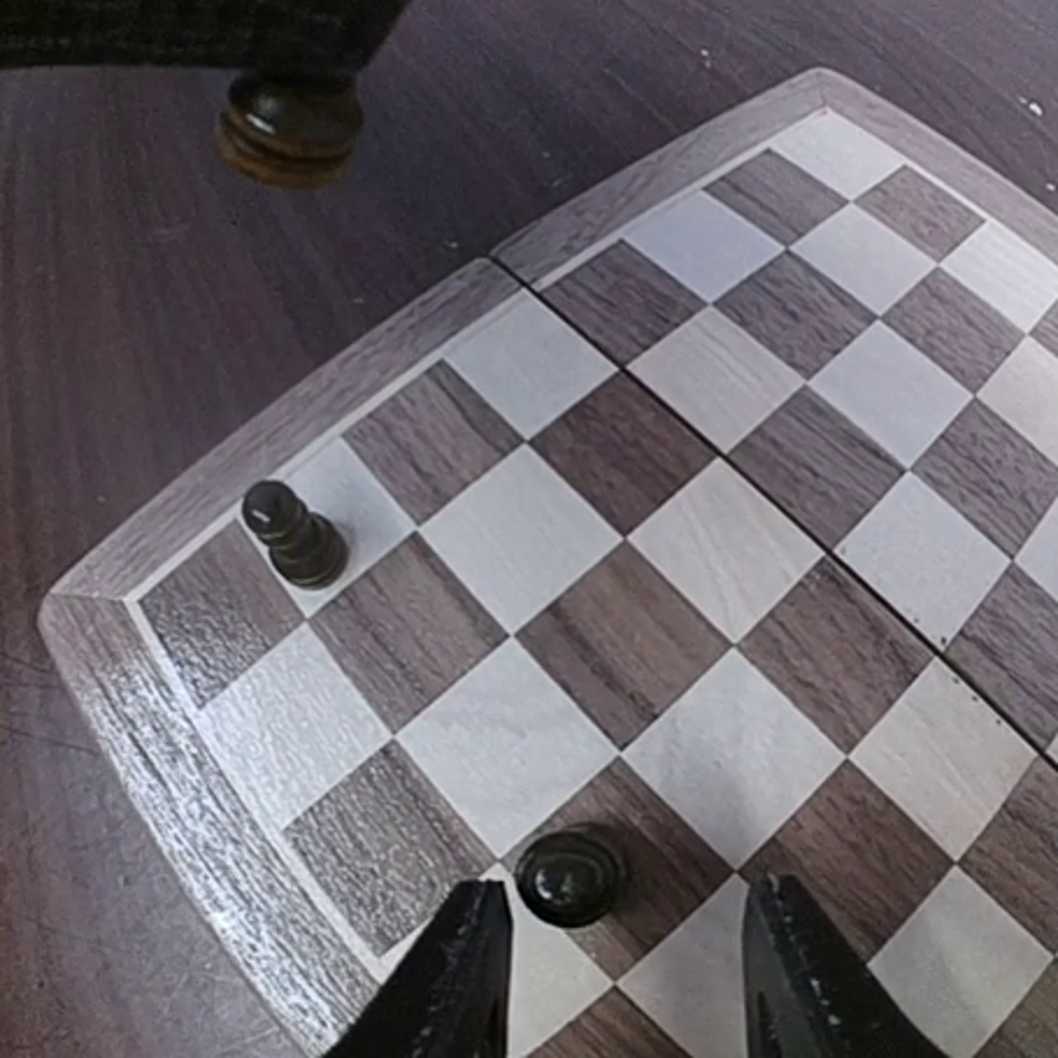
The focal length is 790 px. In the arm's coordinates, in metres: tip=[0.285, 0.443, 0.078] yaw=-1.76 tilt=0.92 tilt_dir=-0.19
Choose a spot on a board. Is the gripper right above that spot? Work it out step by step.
Board: pixel (808, 524)
Going straight down, the gripper lands at: (629, 909)
Error right in the image ≈ 0.038 m
Error up in the image ≈ 0.074 m
Image right, in the arm's axes = (cos(yaw), sin(yaw)) = (cos(-1.76), sin(-1.76)) = (-0.188, -0.982)
Image up, in the arm's axes = (-sin(yaw), cos(yaw)) = (0.982, -0.188)
Move = error right × image right + error up × image up = 0.038 × (-0.188, -0.982) + 0.074 × (0.982, -0.188) = (0.066, -0.051) m
Goal = tip + move = (0.285, 0.443) + (0.066, -0.051) = (0.351, 0.392) m
Distance to move = √(0.066² + (-0.051)²) = 0.083 m
Lined up (within 0.02 m)? 0.083 ≥ 0.02, so no
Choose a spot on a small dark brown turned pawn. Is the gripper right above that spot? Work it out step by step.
Small dark brown turned pawn: pixel (287, 129)
Going straight down, the gripper lands at: (629, 909)
Error right in the image ≈ -0.032 m
Error up in the image ≈ 0.067 m
Image right, in the arm's axes = (cos(yaw), sin(yaw)) = (cos(-1.76), sin(-1.76)) = (-0.188, -0.982)
Image up, in the arm's axes = (-sin(yaw), cos(yaw)) = (0.982, -0.188)
Move = error right × image right + error up × image up = -0.032 × (-0.188, -0.982) + 0.067 × (0.982, -0.188) = (0.072, 0.019) m
Goal = tip + move = (0.285, 0.443) + (0.072, 0.019) = (0.357, 0.462) m
Distance to move = √(0.072² + 0.019²) = 0.074 m
Lined up (within 0.02 m)? 0.074 ≥ 0.02, so no
